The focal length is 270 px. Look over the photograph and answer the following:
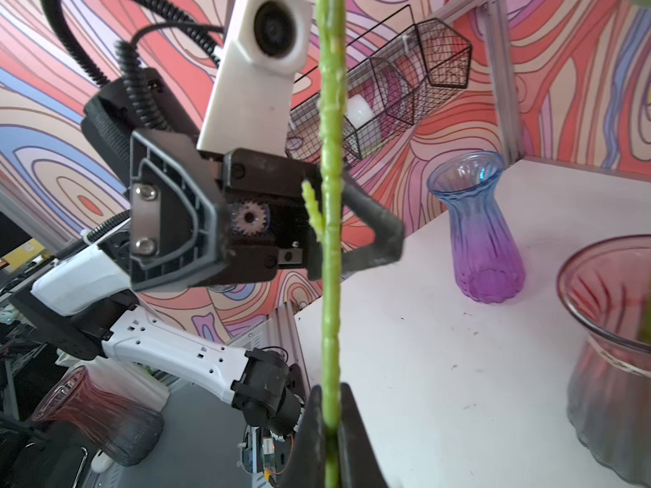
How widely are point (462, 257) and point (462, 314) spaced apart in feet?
0.326

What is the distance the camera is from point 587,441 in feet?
0.873

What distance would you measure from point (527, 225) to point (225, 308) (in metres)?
0.723

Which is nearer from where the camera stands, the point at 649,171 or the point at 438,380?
the point at 438,380

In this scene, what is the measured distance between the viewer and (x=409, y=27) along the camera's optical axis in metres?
0.560

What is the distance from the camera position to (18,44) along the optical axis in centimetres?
44.7

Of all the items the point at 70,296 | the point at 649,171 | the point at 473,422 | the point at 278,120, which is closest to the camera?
the point at 278,120

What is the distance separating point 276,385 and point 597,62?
2.527ft

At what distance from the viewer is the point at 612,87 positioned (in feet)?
1.634

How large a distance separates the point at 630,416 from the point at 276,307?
2.197ft

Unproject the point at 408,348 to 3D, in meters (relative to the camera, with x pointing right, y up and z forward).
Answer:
(0.145, -0.172, 0.477)

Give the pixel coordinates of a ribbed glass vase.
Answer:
(481, 236)

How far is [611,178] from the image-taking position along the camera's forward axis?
529mm

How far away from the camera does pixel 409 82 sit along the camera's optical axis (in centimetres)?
60.5

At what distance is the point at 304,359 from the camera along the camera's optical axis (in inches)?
22.81

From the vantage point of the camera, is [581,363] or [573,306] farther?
[581,363]

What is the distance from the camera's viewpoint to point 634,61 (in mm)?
456

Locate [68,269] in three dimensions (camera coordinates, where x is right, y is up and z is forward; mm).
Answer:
(-289, -27, 308)
